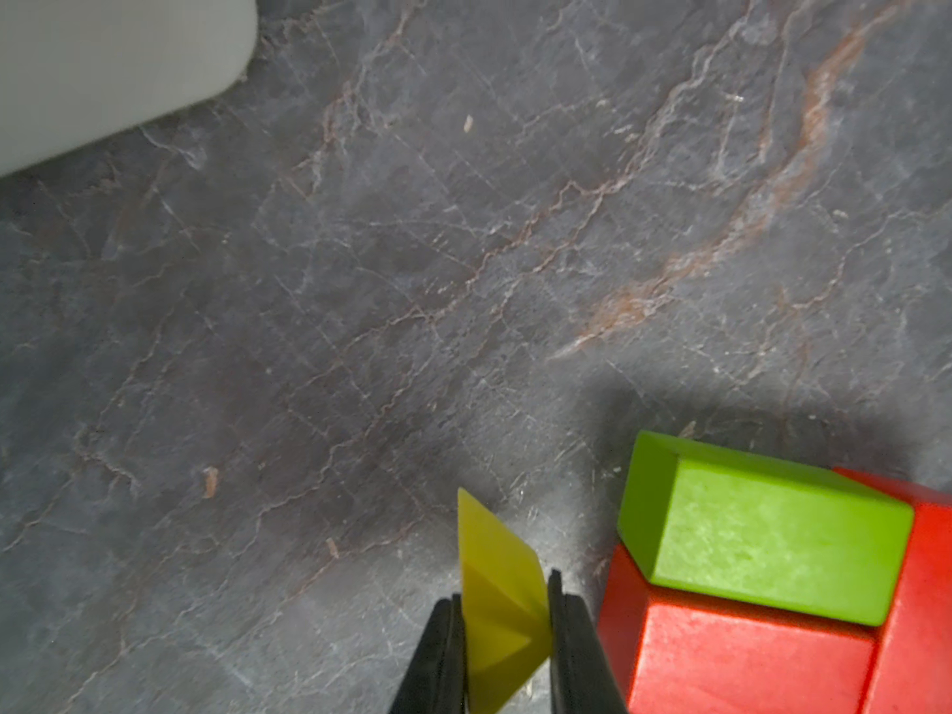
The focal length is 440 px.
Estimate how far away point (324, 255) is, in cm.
12.2
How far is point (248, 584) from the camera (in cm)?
12.9
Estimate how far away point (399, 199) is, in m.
0.12
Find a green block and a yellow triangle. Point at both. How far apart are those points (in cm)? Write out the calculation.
Green block: pixel (744, 526), depth: about 10.4 cm
Yellow triangle: pixel (505, 583), depth: about 9.3 cm
Gap across the image: about 5.7 cm
Depth gap = 10.4 - 9.3 = 1.1 cm
Total distance = sqrt(gap across the image^2 + depth gap^2) = sqrt(5.7^2 + 1.1^2) = 5.8 cm
